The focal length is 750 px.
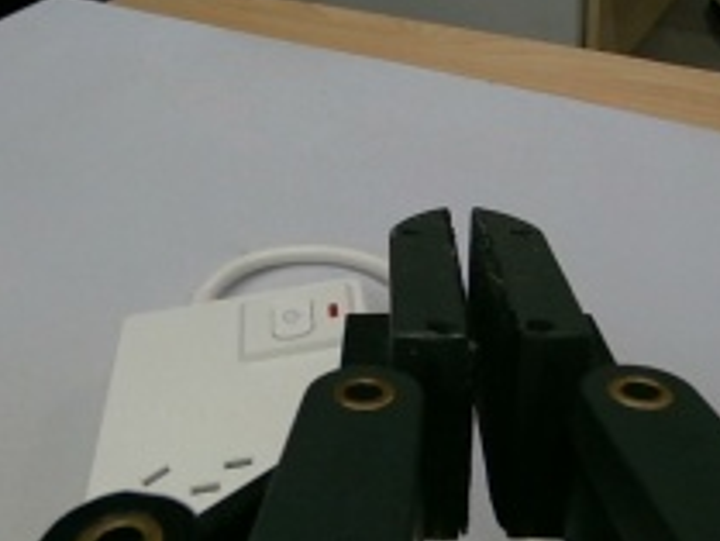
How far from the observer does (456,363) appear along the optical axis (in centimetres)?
7.7

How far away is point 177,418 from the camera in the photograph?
0.228 meters

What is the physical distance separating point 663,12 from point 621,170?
1.680 metres

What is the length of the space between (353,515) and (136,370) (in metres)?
0.202

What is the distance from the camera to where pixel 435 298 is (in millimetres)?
83

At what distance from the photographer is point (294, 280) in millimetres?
303

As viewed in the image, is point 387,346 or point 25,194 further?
point 25,194

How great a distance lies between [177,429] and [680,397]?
18.1cm

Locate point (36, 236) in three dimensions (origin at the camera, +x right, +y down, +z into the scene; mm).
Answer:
(-151, -16, 355)

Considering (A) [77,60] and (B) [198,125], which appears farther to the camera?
(A) [77,60]

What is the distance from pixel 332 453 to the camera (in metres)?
0.063

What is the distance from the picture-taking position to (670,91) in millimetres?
405

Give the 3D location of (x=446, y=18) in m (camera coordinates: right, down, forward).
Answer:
(0.185, -0.539, 1.567)

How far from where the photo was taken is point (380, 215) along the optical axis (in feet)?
1.081

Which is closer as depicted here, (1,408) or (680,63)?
(1,408)

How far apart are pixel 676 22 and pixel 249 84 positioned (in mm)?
1611

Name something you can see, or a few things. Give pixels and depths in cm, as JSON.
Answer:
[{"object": "strip", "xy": [201, 415], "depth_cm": 22.7}]

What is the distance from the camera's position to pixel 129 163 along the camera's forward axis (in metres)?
0.393
